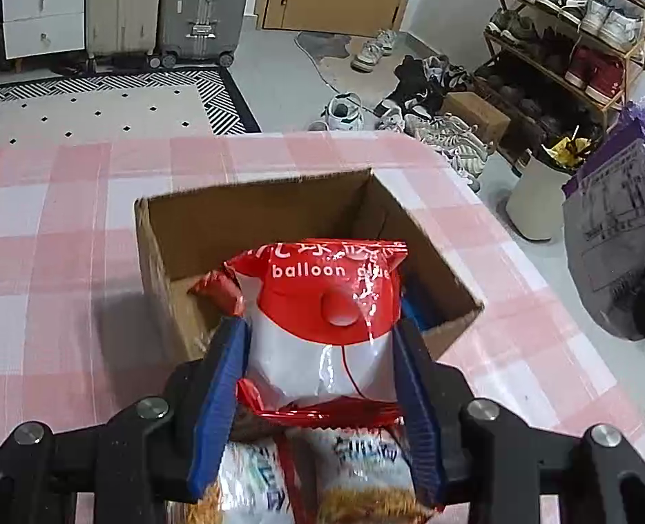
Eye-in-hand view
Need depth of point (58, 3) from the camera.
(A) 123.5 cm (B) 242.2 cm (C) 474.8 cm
(A) 123.5 cm
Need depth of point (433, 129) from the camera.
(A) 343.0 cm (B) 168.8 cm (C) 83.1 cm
(B) 168.8 cm
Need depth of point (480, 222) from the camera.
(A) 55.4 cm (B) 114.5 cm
(A) 55.4 cm
